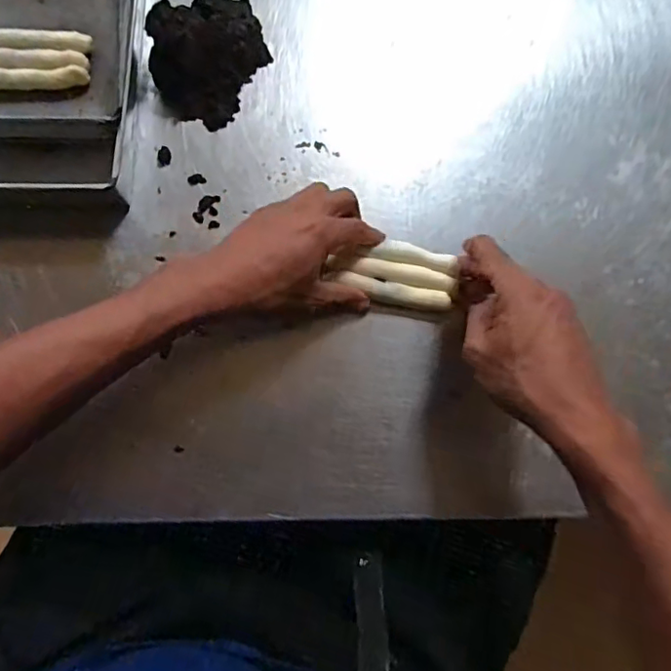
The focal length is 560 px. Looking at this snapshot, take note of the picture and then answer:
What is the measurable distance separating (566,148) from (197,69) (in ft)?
1.11

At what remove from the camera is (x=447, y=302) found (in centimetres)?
45.5

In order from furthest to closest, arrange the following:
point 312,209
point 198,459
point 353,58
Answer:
point 353,58
point 198,459
point 312,209

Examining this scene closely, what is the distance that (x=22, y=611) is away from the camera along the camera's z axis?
0.41 meters

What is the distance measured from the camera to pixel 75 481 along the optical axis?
0.41 m

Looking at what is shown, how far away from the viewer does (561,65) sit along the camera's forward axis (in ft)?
1.72

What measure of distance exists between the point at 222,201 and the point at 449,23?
277 millimetres

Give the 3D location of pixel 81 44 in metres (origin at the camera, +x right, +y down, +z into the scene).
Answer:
(-0.216, -0.247, 0.428)

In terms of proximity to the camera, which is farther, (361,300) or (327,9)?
(327,9)

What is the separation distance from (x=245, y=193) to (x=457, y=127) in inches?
7.99

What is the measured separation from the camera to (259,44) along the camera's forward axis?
1.559 feet

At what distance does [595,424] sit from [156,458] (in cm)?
30.6

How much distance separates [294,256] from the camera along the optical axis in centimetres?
37.5

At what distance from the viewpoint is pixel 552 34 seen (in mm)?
528

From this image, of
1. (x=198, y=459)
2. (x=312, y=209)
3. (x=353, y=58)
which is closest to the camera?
(x=312, y=209)

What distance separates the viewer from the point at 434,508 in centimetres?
46.2

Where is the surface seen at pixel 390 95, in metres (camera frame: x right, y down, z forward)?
(0.050, -0.221, 0.495)

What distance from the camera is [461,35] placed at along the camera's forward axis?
51.1 centimetres

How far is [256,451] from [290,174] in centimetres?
23.4

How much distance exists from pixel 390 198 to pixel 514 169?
0.12m

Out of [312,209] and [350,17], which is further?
[350,17]

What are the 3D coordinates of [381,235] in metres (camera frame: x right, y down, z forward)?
(0.037, -0.084, 0.459)
